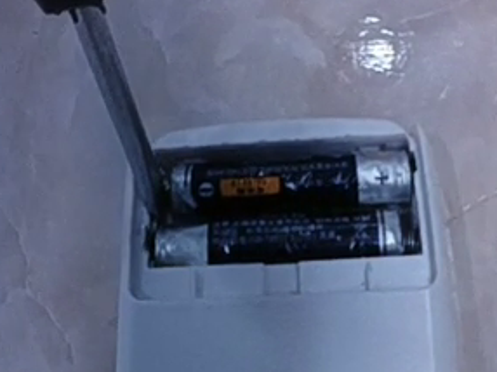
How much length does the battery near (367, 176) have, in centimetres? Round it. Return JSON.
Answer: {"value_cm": 4}
